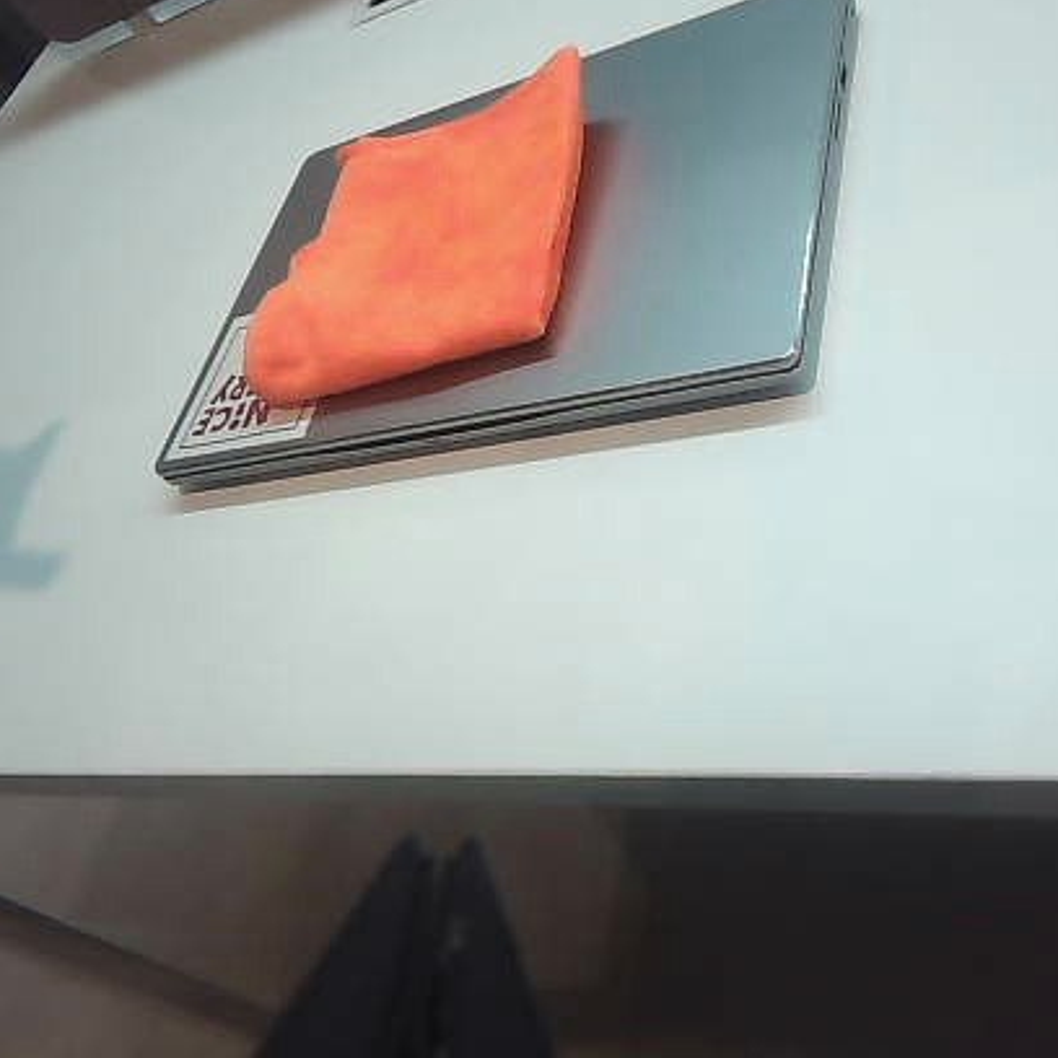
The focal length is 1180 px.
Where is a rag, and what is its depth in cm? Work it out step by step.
Pixel: (444, 239)
Edge pixels: (249, 327), (580, 179)
Apparent size = √((580 − 249)² + (327 − 179)²) = 363 px
Real size ≈ 16.4 cm
Distance from the camera = focal length × real size ÷ apparent size = 1180 × 16.4 ÷ 363 = 53.3 cm
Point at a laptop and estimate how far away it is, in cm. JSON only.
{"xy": [719, 203], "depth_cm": 46.8}
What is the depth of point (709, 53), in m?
0.537
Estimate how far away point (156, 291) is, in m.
0.733
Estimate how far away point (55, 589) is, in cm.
57.7
